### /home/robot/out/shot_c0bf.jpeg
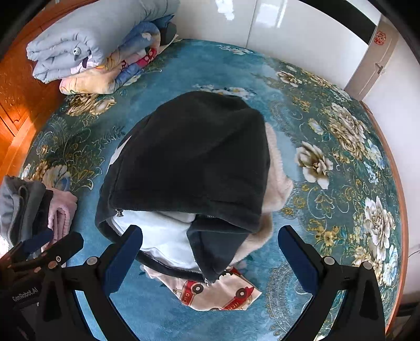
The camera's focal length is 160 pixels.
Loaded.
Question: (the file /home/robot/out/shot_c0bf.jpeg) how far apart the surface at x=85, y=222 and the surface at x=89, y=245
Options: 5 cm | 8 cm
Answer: 5 cm

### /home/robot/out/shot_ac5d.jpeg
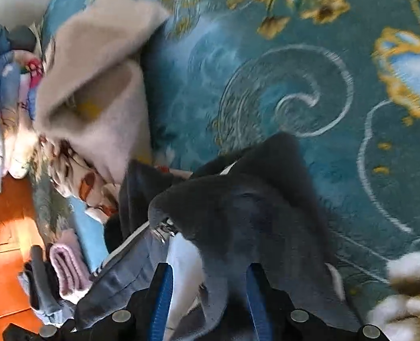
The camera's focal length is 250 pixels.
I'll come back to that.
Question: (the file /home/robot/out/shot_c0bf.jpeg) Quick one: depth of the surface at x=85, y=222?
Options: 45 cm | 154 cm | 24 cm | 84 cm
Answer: 24 cm

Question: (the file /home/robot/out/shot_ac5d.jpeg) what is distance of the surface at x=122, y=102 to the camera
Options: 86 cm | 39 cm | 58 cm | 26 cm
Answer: 26 cm

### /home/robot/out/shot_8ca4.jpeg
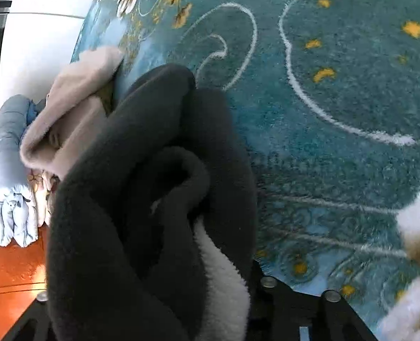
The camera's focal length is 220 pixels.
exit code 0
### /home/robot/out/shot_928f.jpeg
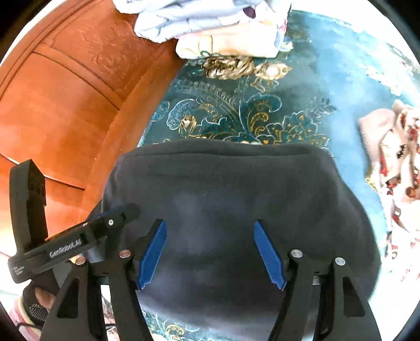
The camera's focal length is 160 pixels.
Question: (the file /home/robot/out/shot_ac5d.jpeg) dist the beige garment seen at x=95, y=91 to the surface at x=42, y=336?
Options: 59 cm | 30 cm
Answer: 30 cm

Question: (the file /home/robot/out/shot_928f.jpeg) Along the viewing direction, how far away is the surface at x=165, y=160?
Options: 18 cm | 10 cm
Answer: 18 cm

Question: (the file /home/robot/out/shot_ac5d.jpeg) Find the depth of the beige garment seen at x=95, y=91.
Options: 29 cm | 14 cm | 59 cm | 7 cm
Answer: 29 cm

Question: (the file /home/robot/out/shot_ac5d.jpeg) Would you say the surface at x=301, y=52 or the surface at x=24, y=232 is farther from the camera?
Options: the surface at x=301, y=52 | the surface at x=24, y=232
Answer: the surface at x=24, y=232

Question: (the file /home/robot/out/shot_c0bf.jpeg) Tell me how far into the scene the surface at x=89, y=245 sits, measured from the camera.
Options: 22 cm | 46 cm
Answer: 22 cm

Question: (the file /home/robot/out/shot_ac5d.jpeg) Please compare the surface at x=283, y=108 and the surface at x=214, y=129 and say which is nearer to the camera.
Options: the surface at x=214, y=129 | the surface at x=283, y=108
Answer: the surface at x=283, y=108

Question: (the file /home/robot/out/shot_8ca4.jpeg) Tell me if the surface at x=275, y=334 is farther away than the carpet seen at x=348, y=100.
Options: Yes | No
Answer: No

